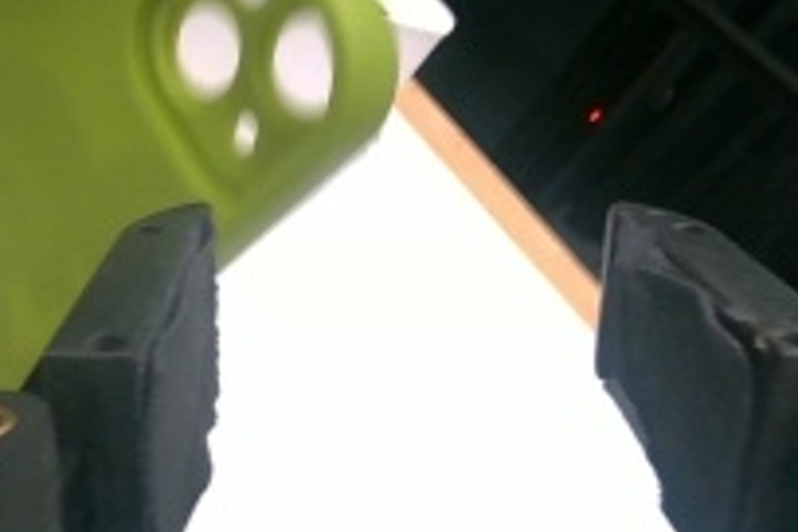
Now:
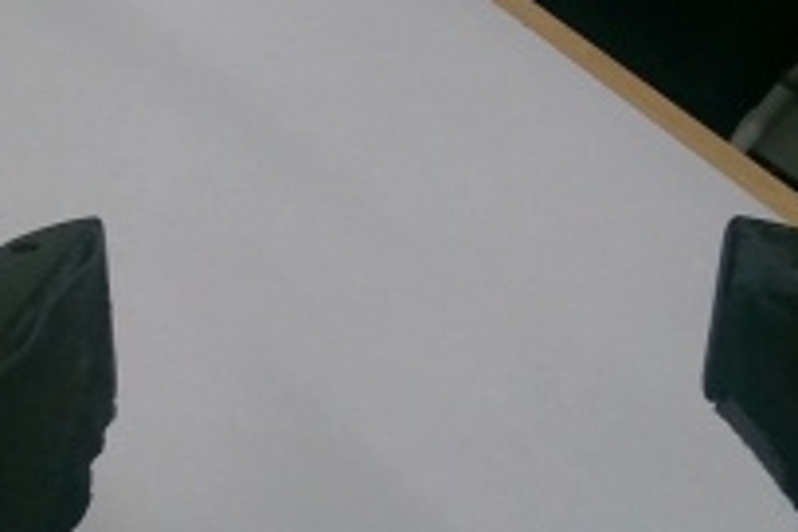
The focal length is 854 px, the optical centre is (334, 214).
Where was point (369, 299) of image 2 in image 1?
out of view
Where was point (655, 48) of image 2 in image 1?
hidden
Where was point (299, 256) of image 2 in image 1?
out of view
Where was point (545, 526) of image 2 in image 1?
out of view
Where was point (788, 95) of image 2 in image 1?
out of view
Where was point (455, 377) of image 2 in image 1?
out of view
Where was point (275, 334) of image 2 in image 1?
out of view
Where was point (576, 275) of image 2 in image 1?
out of view
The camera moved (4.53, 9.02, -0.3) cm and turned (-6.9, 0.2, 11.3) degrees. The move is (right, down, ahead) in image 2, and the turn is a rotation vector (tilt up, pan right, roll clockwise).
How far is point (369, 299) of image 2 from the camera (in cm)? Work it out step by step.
Same point in image 1: out of view, so can't triangulate
Depth by eye ≈ 24.7 cm
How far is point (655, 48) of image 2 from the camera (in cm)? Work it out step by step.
Same point in image 1: hidden, so can't triangulate
Depth by eye ≈ 186.7 cm
